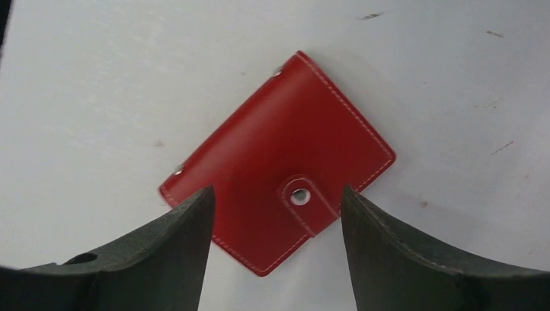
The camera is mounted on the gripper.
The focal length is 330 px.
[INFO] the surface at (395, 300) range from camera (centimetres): 7.9
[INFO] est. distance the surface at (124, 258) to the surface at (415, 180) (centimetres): 17.2
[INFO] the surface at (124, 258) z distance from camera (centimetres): 7.3
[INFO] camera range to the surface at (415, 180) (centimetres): 19.7
